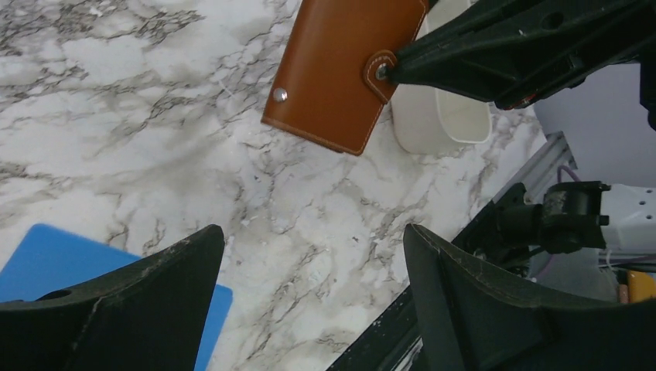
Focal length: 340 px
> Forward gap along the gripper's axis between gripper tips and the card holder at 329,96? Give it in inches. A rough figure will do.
3 in more.
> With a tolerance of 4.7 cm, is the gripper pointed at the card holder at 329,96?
yes
